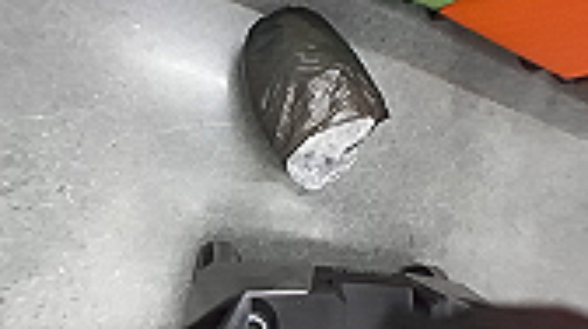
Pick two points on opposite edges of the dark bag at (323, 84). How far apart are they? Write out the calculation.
Actual size ≈ 23.6 cm
Opposite edges: (261, 120), (361, 63)
Size in the image = √((361 - 261)² + (120 - 63)²) = 115 px
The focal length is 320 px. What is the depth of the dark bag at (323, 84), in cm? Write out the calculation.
Depth = focal length × actual size / size in the image = 320 × 23.6 / 115 = 65.7 cm
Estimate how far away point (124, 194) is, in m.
0.68
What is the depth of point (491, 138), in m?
1.10
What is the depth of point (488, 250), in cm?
109.4
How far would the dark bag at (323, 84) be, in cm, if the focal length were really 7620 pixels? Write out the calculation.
Depth = focal length × actual size / size in the image = 7620 × 23.6 / 115 = 1563.8 cm
